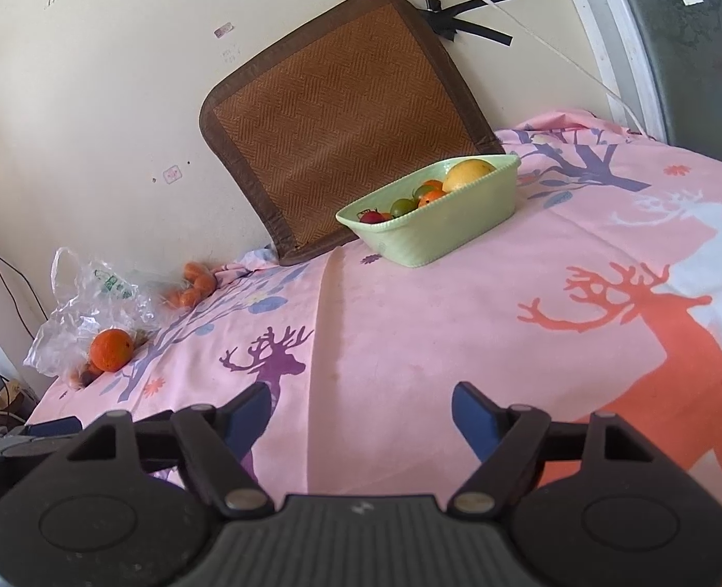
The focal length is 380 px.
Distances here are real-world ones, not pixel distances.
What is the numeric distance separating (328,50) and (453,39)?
191 mm

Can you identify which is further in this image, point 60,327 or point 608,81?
point 60,327

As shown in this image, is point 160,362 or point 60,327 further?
point 60,327

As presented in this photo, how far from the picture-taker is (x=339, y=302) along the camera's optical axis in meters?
0.361

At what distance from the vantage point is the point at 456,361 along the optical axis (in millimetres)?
224

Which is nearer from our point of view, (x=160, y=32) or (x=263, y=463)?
(x=263, y=463)

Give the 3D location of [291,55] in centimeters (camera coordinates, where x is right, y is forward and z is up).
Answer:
(-10.5, 49.8, 36.0)

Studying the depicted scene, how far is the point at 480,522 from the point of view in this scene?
0.052 metres

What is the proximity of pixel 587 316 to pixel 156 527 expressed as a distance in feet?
0.744

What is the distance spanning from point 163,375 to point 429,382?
32.7 centimetres

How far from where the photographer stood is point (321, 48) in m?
0.492

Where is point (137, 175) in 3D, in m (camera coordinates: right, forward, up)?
(-0.404, 0.594, 0.215)

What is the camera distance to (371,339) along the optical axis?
28.4cm

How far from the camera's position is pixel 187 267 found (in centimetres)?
65.0

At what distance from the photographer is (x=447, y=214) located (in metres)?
0.327

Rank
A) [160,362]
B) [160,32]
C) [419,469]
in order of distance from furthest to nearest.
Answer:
[160,32], [160,362], [419,469]

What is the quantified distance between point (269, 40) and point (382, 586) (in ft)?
2.128

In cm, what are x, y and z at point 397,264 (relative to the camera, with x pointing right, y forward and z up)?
(3.6, 37.8, 2.9)

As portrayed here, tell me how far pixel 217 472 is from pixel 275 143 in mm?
581

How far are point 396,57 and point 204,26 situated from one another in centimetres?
32.0

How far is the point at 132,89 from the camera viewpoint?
0.521 metres

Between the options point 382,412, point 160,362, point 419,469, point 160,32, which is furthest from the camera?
point 160,32

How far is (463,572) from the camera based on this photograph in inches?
1.60
